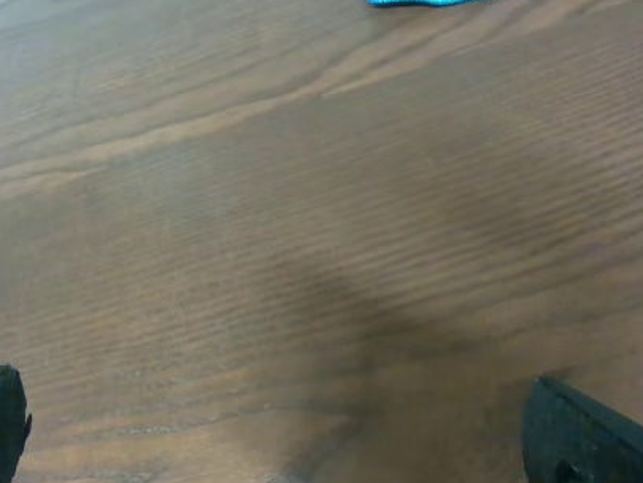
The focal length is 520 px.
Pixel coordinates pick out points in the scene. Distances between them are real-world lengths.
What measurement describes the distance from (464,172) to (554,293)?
70 mm

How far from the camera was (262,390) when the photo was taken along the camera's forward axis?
8.30 inches

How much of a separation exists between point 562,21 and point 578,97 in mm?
61

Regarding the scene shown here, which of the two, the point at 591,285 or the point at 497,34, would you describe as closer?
the point at 591,285

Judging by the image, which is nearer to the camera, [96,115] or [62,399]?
[62,399]

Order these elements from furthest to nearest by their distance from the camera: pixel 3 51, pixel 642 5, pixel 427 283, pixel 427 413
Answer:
pixel 3 51, pixel 642 5, pixel 427 283, pixel 427 413

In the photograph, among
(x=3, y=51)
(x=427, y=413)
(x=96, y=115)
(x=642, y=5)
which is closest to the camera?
(x=427, y=413)

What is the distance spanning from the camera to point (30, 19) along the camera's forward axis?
43.0cm

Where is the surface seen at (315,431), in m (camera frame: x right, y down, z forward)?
(-0.003, 0.072, 0.198)

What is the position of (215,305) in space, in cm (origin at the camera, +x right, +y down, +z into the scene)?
(-5.0, 3.0, 23.6)

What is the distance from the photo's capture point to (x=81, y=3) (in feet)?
1.391

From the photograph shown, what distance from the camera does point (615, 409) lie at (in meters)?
0.186

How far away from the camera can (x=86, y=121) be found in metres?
0.331

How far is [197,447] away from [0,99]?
319 mm

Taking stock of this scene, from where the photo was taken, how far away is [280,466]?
194mm

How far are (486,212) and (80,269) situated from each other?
20.5cm

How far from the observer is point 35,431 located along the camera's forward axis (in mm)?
218

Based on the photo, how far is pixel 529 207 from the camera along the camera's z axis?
0.769ft

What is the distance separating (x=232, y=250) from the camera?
0.826 feet

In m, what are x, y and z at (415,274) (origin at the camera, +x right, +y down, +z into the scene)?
(0.040, 0.014, 0.227)

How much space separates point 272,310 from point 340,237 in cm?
4.7

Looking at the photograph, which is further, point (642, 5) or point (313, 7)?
point (313, 7)

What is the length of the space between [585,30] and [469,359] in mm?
199
